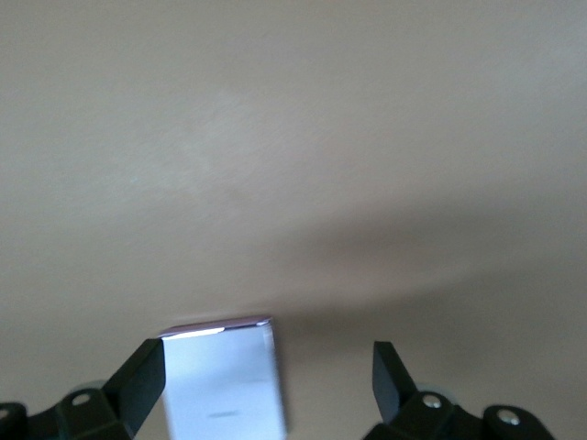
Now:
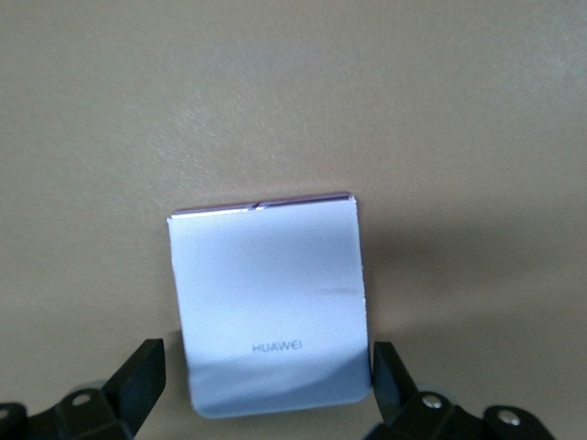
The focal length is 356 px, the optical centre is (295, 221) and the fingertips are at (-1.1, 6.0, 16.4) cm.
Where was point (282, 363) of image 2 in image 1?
[226, 426]
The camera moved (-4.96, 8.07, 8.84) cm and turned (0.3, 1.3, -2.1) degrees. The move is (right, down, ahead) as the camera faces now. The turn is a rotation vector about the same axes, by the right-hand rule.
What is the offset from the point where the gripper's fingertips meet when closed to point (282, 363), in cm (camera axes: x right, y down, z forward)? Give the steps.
Match in image 1: (226, 426)
Lens distortion: small
With the camera's turn undone = (226, 426) rotated by (-0.3, -1.3, 2.1) degrees = (210, 427)
Parallax in x = 210 - 282 = -72 px
Pixels from centre = 210 - 295 = -85 px
Depth = (focal length * move right - pixels from centre * move ahead) / parallax = (356 * (-4.96) - (-85) * 8.84) / (-72) = (-1765.76 - (-751.4)) / (-72) = -1014.36 / (-72) = 14.1 cm
Right of the camera = (x - centre x) * depth / focal length = (282 - 295) * 14.1 / 356 = -0.5 cm
Down from the camera = (y - centre y) * depth / focal length = (363 - 221) * 14.1 / 356 = 5.6 cm
From the fingertips = (right, down, depth) - fingertips = (-0.5, 5.6, 14.1) - (-1.1, 6.0, 16.4) = (0.6, -0.4, -2.3) cm
Between the fingers? yes
